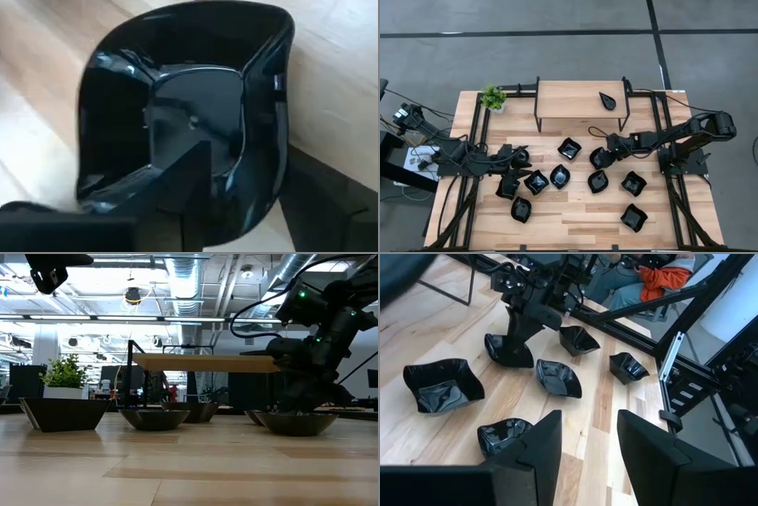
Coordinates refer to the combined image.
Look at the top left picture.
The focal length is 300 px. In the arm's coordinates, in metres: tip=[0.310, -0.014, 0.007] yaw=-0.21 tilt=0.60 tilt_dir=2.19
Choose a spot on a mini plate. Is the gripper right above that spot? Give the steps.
Mini plate: at (187, 118)
Spot straight below the gripper: (242, 152)
Offset right in the picture: about -0.014 m
Offset up in the picture: about 0.012 m
Picture right, in the arm's axes = (cos(yaw), sin(yaw)) = (cos(-0.21), sin(-0.21)) = (0.978, -0.208)
Picture up, in the arm's axes = (-sin(yaw), cos(yaw)) = (0.208, 0.978)
Move = offset right * picture right + offset up * picture up = -0.014 * (0.978, -0.208) + 0.012 * (0.208, 0.978) = (-0.011, 0.015) m
Goal = tip + move = (0.310, -0.014) + (-0.011, 0.015) = (0.299, 0.001) m
Distance to move = sqrt((-0.011)^2 + 0.015^2) = 0.019 m
Lined up (within 0.02 m)? 0.019 < 0.02, so yes
